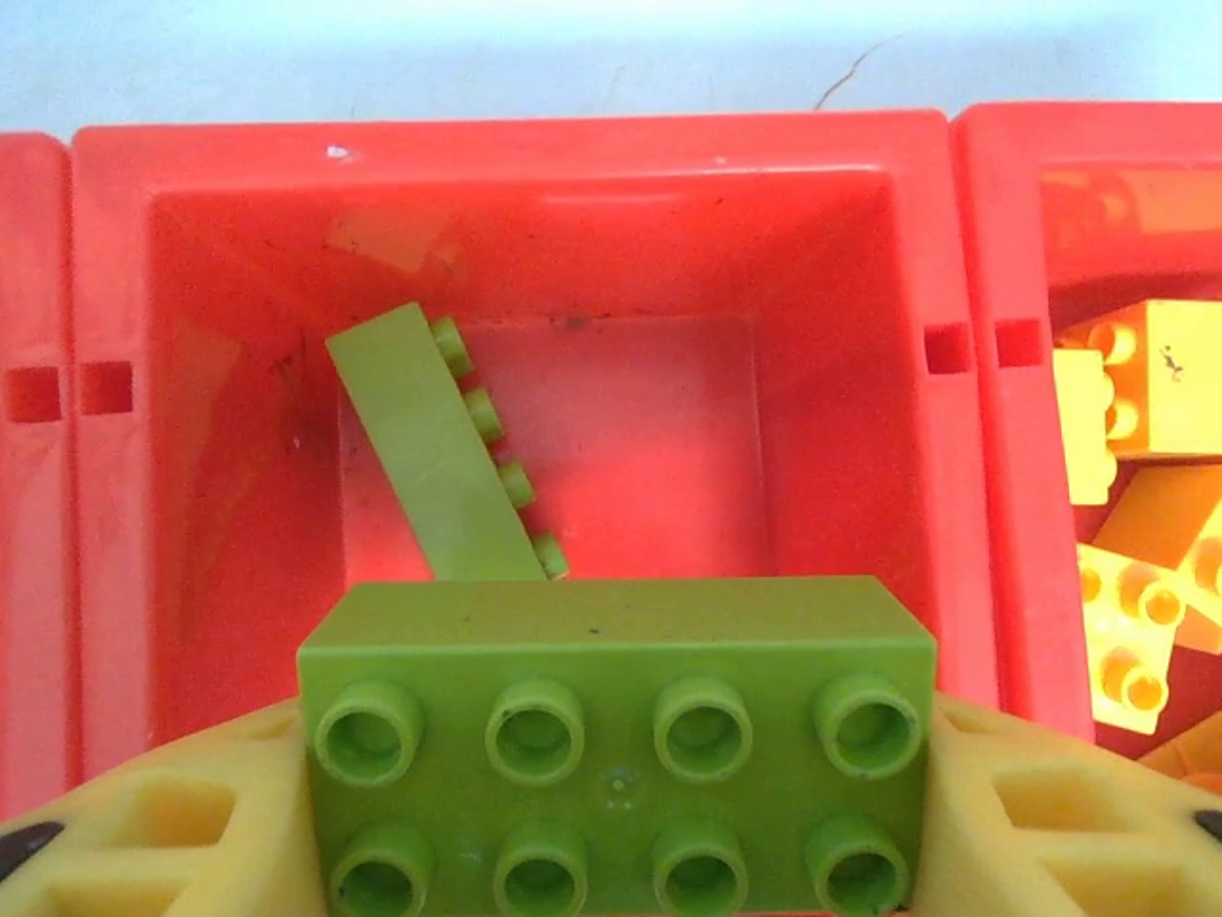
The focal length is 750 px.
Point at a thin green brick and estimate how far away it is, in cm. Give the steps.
Location: (434, 449)
Edges: (390, 482), (501, 431)
Span in the image = √((501 − 390)² + (482 − 431)²) = 122 px
Physical span ≈ 2.3 cm
Distance from the camera = focal length × physical span ÷ span in the image = 750 × 2.3 ÷ 122 = 14.1 cm
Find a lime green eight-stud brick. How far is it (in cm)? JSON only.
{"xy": [617, 746], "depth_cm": 6.7}
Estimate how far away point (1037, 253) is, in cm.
10.5
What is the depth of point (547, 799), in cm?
6.8
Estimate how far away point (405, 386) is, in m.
0.143
